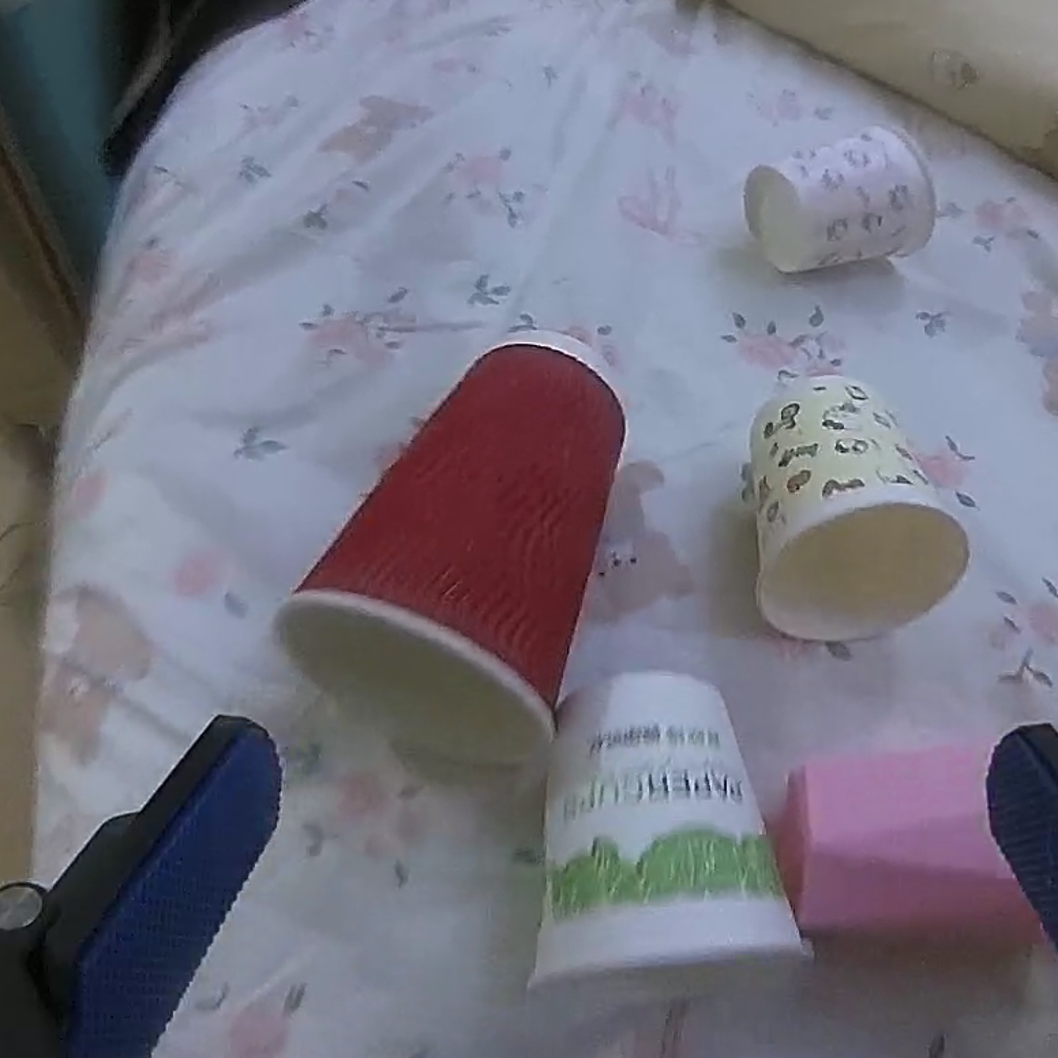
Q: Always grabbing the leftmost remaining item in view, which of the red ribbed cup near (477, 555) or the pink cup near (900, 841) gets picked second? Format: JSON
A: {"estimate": "the pink cup"}
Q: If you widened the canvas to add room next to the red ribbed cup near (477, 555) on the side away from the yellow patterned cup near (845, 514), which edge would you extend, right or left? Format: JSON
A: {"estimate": "left"}
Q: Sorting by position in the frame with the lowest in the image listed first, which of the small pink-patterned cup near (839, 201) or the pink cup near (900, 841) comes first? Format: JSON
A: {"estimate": "the pink cup"}
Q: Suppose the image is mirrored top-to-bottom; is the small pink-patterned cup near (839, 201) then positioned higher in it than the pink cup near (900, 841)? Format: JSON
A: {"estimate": "no"}
